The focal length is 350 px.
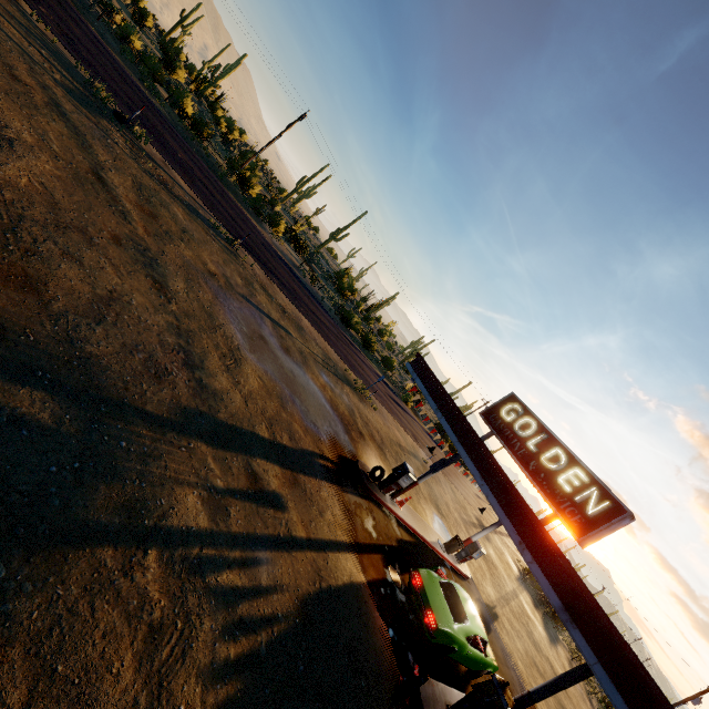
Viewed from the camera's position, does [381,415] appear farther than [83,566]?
Yes

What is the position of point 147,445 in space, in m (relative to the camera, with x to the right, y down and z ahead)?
(-3.62, 1.60, 6.20)

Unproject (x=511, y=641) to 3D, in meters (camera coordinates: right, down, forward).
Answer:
(8.60, 15.78, 19.45)

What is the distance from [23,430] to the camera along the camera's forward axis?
15.2 feet

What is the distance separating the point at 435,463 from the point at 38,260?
14.4m

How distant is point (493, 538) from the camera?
35.1 meters

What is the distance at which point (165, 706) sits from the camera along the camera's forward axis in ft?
13.6

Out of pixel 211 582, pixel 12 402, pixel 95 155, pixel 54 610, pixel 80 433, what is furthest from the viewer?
pixel 95 155

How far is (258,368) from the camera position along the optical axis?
12141mm

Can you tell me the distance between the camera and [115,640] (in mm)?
4152

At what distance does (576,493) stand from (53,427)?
478 inches

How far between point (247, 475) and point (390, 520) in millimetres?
8455

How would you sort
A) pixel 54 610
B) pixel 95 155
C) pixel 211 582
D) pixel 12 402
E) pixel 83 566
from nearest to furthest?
pixel 54 610 → pixel 83 566 → pixel 12 402 → pixel 211 582 → pixel 95 155

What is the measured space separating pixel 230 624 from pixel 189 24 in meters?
70.1

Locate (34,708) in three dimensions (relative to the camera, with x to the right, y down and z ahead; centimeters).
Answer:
(-300, 332, 332)

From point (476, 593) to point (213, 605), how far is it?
18966 millimetres

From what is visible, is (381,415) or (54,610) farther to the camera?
(381,415)

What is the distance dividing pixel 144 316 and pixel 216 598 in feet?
20.3

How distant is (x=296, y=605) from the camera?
6.95 m

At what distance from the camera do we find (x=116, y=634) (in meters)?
4.20

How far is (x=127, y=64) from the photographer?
22953mm

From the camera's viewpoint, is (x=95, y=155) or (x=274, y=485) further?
(x=95, y=155)

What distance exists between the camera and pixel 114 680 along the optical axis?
154 inches
